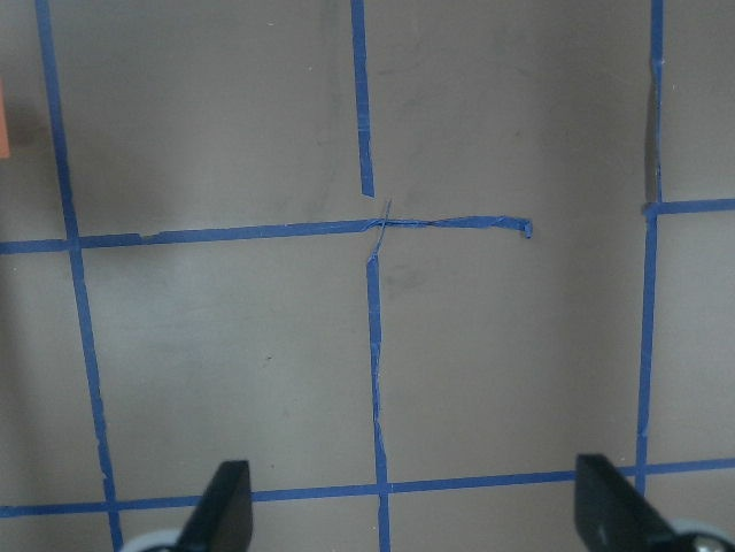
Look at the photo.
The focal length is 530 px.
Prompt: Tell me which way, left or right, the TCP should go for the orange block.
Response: Left

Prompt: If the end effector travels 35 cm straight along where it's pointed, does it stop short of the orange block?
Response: No

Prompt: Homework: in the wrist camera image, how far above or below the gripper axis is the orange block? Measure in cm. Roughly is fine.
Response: Up by 13 cm

